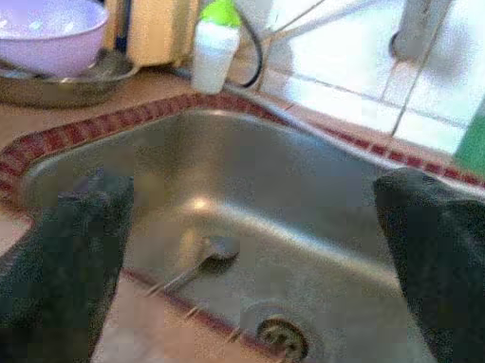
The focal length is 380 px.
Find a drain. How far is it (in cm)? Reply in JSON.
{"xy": [276, 332], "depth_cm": 37.0}
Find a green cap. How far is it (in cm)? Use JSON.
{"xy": [221, 13], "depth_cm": 43.8}
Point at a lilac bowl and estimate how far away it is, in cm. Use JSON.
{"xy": [52, 27], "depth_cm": 36.6}
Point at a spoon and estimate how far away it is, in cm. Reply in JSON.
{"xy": [219, 248], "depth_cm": 45.5}
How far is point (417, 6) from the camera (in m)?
0.39
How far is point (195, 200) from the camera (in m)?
0.49
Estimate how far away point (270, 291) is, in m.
0.42
